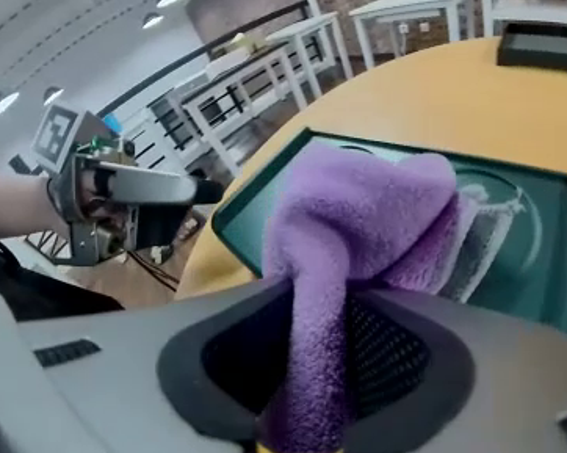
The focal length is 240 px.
Which one is less deep in the scene, the cloth at 364,212 or the spot at pixel 397,14? Answer: The cloth at 364,212
Which one is deeper in the image, the spot at pixel 395,223 or the spot at pixel 227,312? Answer: The spot at pixel 395,223
For this image, determine the depth of the spot at pixel 180,86. In millimetres, please. Answer: 1238 millimetres
The spot at pixel 229,82 from the cloth at 364,212, distance? In millimetres, please. Answer: 1462 millimetres
depth of the spot at pixel 334,52
In millimetres, please. Answer: 2630 millimetres
Report the depth value at the spot at pixel 209,239. In millimetres, please. Answer: 329 millimetres
